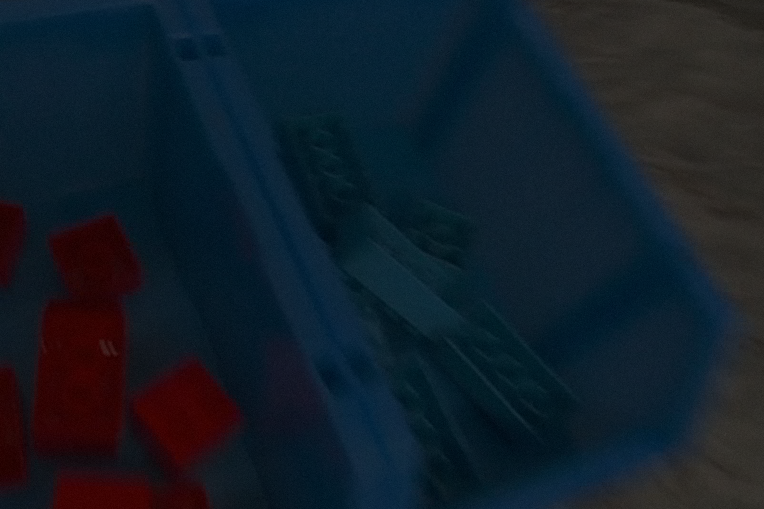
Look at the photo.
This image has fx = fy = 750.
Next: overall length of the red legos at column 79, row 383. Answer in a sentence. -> Taking its longest dimension, the red legos at column 79, row 383 measures about 58 mm.
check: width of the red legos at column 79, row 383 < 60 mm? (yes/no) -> yes
